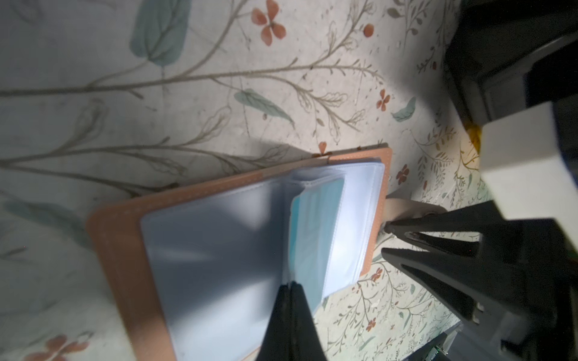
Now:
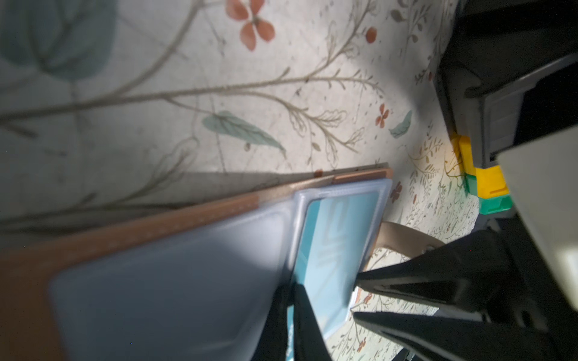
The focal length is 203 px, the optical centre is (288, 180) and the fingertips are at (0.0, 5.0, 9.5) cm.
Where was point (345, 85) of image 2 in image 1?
[345, 72]
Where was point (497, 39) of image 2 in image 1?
[499, 27]
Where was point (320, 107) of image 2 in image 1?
[323, 90]
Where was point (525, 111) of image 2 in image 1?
[531, 94]
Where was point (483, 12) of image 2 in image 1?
[487, 3]
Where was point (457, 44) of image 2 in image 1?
[462, 34]
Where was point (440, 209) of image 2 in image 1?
[459, 202]
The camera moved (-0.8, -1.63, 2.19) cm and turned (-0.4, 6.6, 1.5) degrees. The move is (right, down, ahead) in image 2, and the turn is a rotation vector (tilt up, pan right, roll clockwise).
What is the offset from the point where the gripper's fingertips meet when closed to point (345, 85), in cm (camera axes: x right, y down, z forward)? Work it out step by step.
Same point in image 1: (345, 72)
Lens distortion: small
Without the rotation = (345, 72) rotated by (0.4, -6.6, -1.5) degrees = (318, 72)
Disparity in x = 318 - 345 = -27 px
Pixels from centre = 318 - 288 = 30 px
Depth = (focal length * move right - pixels from centre * move ahead) / disparity = (203 * (-0.8) - 30 * 2.19) / (-27) = (-162.4 - 65.7) / (-27) = -228.1 / (-27) = 8.4 cm
Right of the camera ≈ 2.4 cm
Down from the camera ≈ -3.7 cm
From the fingertips = (right, down, depth) - fingertips = (2.4, -3.7, 8.4) - (0.0, 5.0, 9.5) = (2.4, -8.7, -1.1) cm
Between the fingers? no
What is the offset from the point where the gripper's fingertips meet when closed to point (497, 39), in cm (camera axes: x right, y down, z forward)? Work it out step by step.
Same point in image 1: (499, 27)
Lens distortion: small
Without the rotation = (499, 27) rotated by (0.4, -6.6, -1.5) degrees = (453, 36)
Disparity in x = 453 - 497 = -44 px
Pixels from centre = 453 - 288 = 165 px
Depth = (focal length * move right - pixels from centre * move ahead) / disparity = (203 * (-0.8) - 165 * 2.19) / (-44) = (-162.4 - 361.35) / (-44) = -523.75 / (-44) = 11.9 cm
Right of the camera ≈ 12.3 cm
Down from the camera ≈ -7.8 cm
From the fingertips = (right, down, depth) - fingertips = (12.3, -7.8, 11.9) - (0.0, 5.0, 9.5) = (12.3, -12.8, 2.4) cm
Between the fingers? no
